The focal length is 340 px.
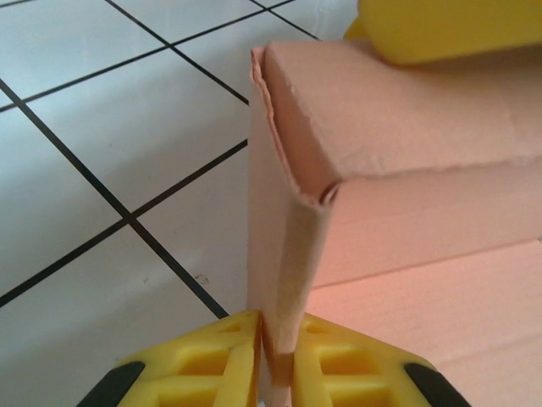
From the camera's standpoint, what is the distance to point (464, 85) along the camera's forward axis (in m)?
0.07

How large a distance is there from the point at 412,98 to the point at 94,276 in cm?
12.9

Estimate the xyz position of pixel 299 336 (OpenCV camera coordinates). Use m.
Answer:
(0.007, 0.029, 0.074)

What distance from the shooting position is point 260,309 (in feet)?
0.30

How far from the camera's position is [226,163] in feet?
0.58

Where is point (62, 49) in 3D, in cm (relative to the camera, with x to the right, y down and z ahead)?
(-13.2, -9.9, 21.2)

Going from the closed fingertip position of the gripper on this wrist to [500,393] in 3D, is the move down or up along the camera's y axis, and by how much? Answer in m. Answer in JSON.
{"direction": "down", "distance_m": 0.037}

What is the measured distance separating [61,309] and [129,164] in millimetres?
74

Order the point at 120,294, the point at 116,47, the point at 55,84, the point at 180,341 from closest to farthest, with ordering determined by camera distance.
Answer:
the point at 180,341
the point at 120,294
the point at 55,84
the point at 116,47

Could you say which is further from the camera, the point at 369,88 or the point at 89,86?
the point at 89,86

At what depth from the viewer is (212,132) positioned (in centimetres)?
18.8

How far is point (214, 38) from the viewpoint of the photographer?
243mm

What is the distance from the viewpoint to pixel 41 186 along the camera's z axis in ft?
0.50

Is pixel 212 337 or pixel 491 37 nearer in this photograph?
pixel 491 37

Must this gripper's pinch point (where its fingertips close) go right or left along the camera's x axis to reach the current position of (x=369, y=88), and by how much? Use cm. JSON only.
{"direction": "right", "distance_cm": 1.8}

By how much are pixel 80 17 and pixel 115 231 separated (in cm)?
18.3

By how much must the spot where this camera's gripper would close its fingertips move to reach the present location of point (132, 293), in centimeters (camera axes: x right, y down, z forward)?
(-5.5, 0.0, 3.7)

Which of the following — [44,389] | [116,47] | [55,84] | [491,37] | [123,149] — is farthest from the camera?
[116,47]

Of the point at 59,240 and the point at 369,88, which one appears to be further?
the point at 59,240

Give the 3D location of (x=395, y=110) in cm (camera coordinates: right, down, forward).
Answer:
(2.3, -1.7, 6.1)

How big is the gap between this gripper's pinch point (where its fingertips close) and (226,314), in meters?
0.04

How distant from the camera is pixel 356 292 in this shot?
0.478 ft

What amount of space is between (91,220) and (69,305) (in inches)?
1.50

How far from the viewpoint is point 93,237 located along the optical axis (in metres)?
0.14

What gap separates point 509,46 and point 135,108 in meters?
0.18

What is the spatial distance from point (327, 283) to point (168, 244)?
2.78 inches

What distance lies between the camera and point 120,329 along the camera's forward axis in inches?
4.84
